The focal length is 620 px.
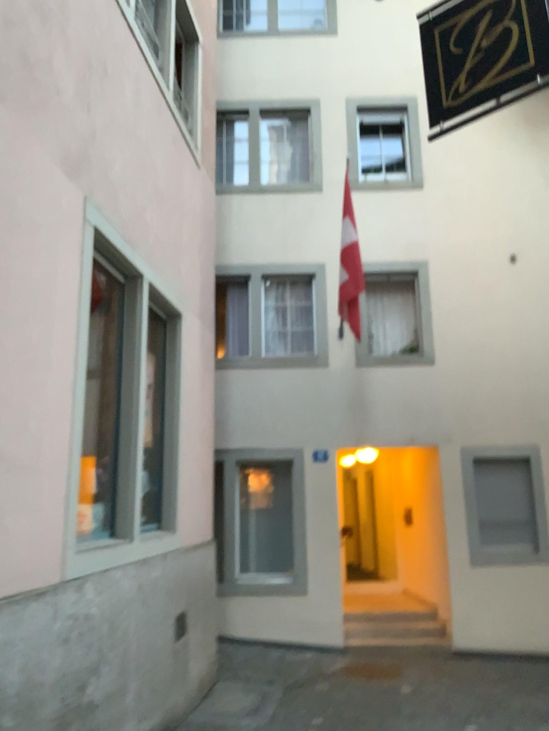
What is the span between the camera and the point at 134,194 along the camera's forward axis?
194 inches

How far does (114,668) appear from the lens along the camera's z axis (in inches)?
156

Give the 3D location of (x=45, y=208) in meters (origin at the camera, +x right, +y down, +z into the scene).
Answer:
(-1.24, -0.81, 3.36)

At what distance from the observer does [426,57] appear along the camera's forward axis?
259 centimetres

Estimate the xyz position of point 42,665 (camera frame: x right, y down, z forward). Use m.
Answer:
(-1.14, 1.53, 3.06)

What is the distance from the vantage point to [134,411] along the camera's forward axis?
185 inches

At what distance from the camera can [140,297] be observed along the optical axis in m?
4.88

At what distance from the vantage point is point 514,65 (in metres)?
2.26

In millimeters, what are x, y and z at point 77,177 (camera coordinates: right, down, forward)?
(-1207, -1113, 3805)

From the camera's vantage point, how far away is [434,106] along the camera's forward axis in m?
2.46

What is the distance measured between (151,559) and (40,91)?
3.34 meters

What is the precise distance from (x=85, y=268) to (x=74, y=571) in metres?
1.79

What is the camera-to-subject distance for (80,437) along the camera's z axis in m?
4.46

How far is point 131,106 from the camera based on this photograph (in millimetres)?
4988

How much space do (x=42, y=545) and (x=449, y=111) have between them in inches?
111

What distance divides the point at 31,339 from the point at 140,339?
5.45 ft
